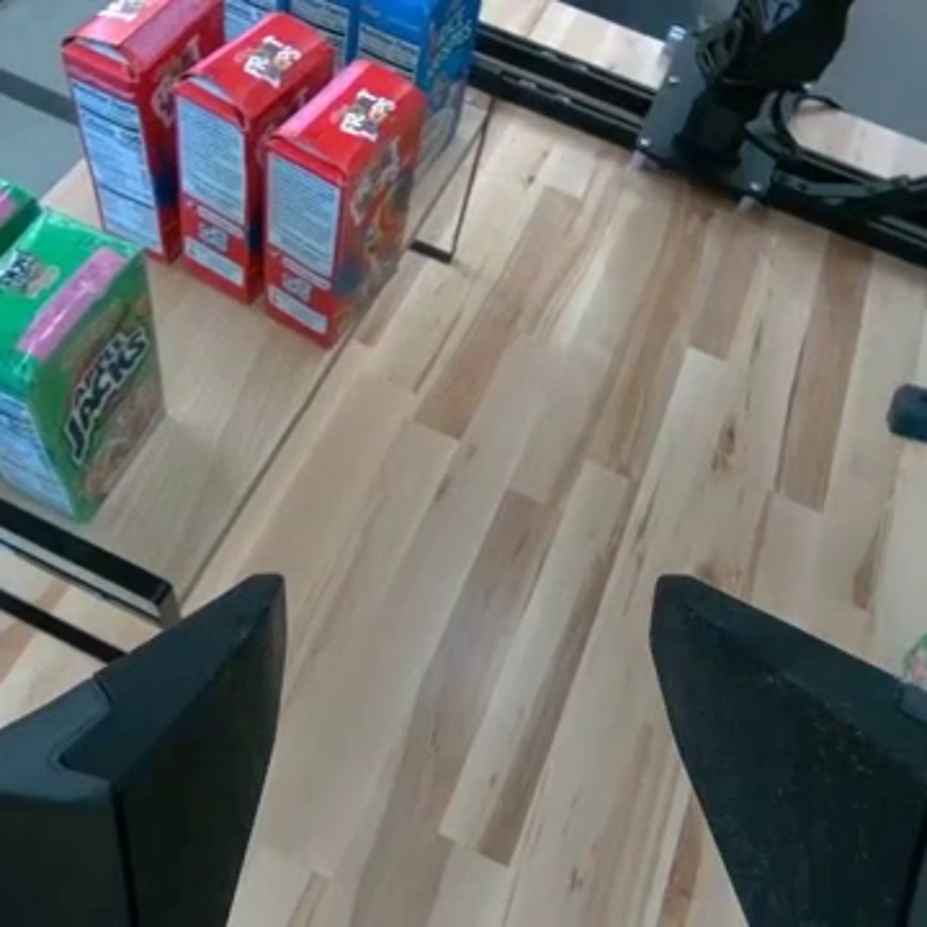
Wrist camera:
Assuming the camera doesn't move, which way should the green box at (47, 346) be pushed sideways so it sits in the horizontal centre of the image?
Answer: right
Which sideways direction is away from the red box at (343, 145) for the gripper, left or right?
Answer: right
Image-space vertical direction needed to move the red box at (343, 145) onto the green box at (47, 346): up or down?
Answer: down
